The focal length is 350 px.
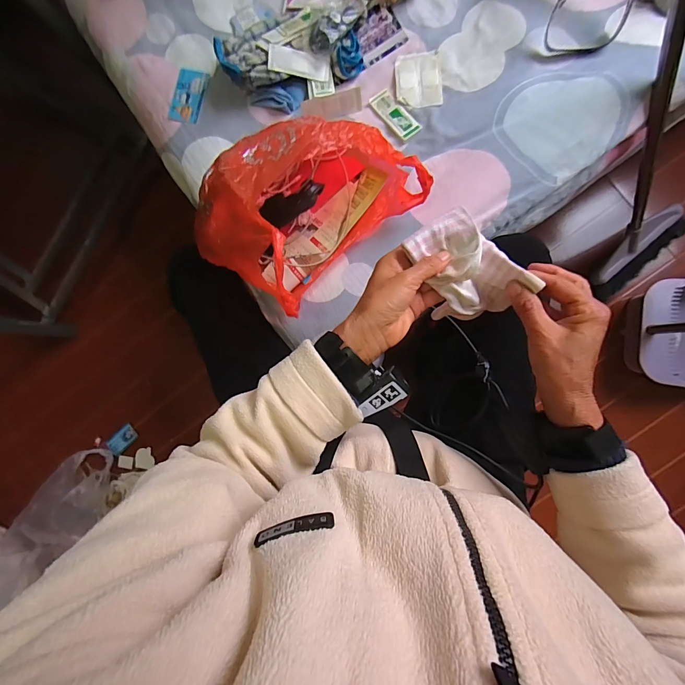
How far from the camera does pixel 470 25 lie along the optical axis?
507mm

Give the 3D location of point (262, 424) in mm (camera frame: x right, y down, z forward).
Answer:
(-69, 70, 299)

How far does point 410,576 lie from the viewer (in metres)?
0.167

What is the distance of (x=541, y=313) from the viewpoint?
31.9 centimetres

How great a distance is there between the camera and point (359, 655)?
13.0cm

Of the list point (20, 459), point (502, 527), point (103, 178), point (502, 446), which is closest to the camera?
point (502, 527)

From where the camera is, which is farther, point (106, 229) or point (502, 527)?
point (106, 229)

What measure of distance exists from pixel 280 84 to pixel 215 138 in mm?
127

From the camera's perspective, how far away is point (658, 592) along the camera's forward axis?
0.270 metres

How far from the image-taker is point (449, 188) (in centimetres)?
48.1

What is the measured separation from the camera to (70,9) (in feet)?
1.989

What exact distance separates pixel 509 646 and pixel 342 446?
0.252m

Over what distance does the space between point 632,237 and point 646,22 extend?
0.387 metres

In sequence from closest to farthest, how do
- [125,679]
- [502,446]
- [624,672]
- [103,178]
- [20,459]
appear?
[125,679] → [624,672] → [502,446] → [103,178] → [20,459]

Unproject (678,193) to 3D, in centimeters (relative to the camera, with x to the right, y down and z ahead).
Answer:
(82.5, -36.6, 85.7)

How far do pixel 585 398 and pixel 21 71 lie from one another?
151.8 cm

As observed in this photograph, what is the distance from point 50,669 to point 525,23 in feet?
2.499

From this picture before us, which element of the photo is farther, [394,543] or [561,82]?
[561,82]

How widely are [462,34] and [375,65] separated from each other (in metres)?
0.131

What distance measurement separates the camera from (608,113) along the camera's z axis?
45.9cm

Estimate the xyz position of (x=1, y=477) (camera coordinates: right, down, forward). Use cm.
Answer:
(-92.4, 36.7, 94.6)

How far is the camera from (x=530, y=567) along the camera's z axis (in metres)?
0.182

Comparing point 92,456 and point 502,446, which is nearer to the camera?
point 502,446
